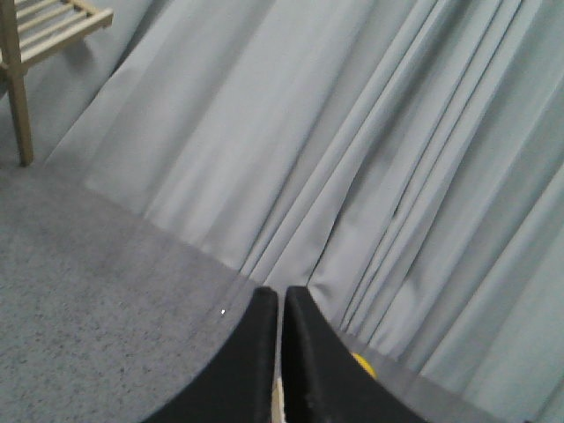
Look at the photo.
[request] What's the range from the camera to the spot at pixel 367,255? Spell it out.
[reply] Seven hundred fifty-five millimetres
[request] What's the range from the camera to the spot at pixel 545,376? Spell it out.
[reply] Eight hundred six millimetres
[request] What's the range from the camera to the spot at pixel 236,104? Spell it out.
[reply] Seven hundred sixty millimetres
[request] What's the range from the camera to the spot at pixel 562,394? Spell it out.
[reply] Eight hundred twenty-one millimetres
